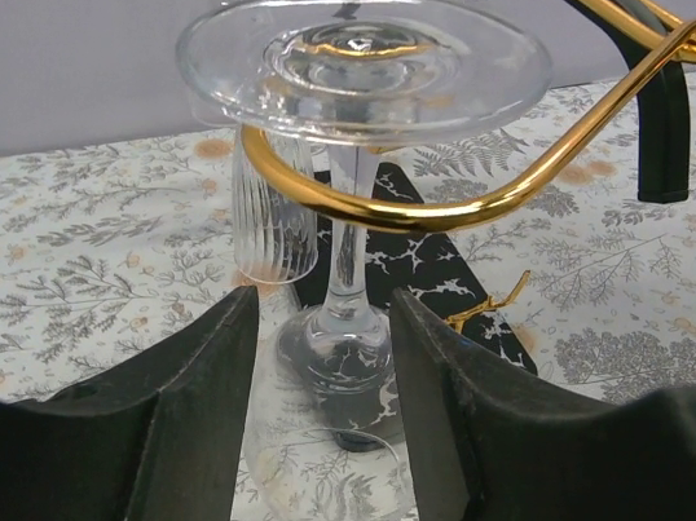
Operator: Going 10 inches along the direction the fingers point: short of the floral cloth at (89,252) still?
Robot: no
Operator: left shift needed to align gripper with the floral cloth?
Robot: yes
